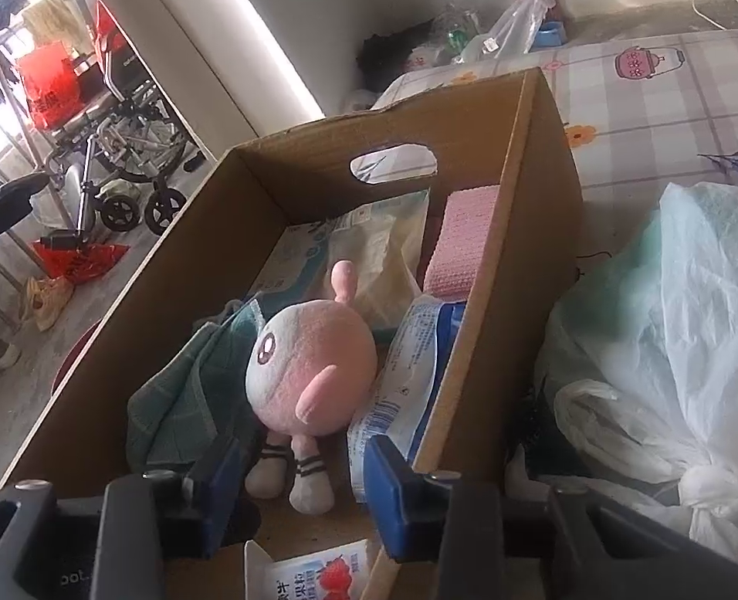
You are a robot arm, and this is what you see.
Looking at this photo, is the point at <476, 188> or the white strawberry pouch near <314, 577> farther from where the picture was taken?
the point at <476, 188>
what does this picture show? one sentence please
an open cardboard box with a pink plush toy, a green cloth and some packaged items inside, seen from just behind a gripper's open jaws.
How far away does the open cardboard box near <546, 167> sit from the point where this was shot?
0.333 m
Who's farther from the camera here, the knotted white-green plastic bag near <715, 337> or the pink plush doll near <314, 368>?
the pink plush doll
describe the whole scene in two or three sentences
a cardboard box with a handle hole holds a pink and white plush toy, a greenish cloth, a pink textured item and a few plastic packs. a tied white and green plastic bag sits to the right, near a checked cover with little printed pictures. in the background on the left there's a wheeled metal frame, some red bags and shoes on a grey floor.
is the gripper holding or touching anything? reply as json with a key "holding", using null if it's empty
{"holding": null}
